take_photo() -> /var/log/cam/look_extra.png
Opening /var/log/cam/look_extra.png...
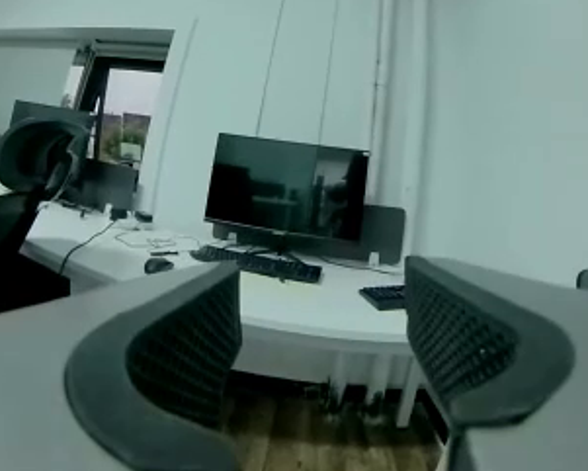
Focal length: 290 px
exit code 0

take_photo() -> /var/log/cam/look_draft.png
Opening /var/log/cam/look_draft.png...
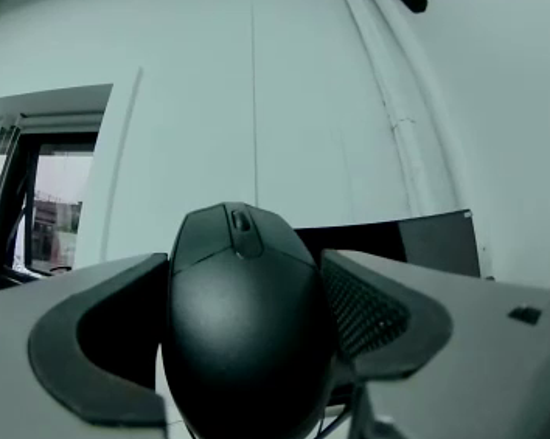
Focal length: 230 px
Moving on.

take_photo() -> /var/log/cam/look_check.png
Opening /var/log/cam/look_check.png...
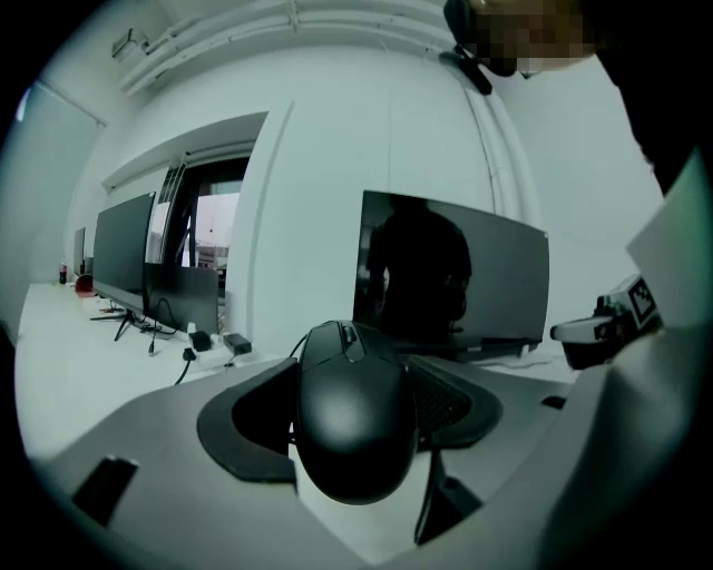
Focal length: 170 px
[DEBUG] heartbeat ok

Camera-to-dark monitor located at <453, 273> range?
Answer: 0.35m.
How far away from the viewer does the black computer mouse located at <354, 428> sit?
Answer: 0.06m.
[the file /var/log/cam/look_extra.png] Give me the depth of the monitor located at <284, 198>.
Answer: 1.14m.
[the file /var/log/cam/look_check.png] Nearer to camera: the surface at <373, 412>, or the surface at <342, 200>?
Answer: The surface at <373, 412>.
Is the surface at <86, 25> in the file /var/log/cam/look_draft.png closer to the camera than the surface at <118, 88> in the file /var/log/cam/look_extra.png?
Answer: Yes.
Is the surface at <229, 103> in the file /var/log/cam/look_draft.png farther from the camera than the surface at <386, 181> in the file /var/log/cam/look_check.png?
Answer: Yes.
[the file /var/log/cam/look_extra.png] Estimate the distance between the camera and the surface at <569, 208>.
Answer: 0.62m.
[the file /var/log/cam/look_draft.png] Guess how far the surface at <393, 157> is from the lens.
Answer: 0.79m.
